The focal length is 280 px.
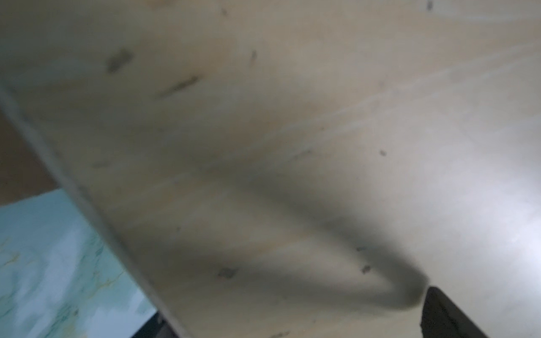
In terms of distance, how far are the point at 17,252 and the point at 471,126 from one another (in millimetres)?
162

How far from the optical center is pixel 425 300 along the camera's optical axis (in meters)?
0.093

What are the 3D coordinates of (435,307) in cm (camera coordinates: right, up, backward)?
(5.0, -3.9, -8.4)

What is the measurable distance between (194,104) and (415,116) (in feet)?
0.153

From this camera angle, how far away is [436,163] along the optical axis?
67 millimetres

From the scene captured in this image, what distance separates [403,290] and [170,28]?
94 mm

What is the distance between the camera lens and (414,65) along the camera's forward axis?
0.174 ft

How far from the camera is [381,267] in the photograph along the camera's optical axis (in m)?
0.085

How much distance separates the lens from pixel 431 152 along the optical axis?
2.55 inches

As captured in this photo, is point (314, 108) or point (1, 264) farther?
point (1, 264)

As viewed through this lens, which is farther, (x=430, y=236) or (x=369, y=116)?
(x=430, y=236)

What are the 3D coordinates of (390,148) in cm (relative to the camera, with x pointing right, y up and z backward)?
(2.8, 0.5, -6.3)

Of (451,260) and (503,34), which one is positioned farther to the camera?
(451,260)

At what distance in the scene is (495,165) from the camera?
0.227ft

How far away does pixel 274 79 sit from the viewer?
0.175 feet

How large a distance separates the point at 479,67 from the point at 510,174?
1.36 inches

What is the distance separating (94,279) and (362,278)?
14.0cm

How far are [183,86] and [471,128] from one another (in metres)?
0.065

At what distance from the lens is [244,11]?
0.048 meters

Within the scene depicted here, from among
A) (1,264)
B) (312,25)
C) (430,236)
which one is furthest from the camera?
(1,264)

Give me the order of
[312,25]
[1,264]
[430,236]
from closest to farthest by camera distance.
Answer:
[312,25] → [430,236] → [1,264]

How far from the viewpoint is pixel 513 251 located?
3.50 inches

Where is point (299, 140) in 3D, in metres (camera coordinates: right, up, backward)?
(0.007, 0.006, -0.060)
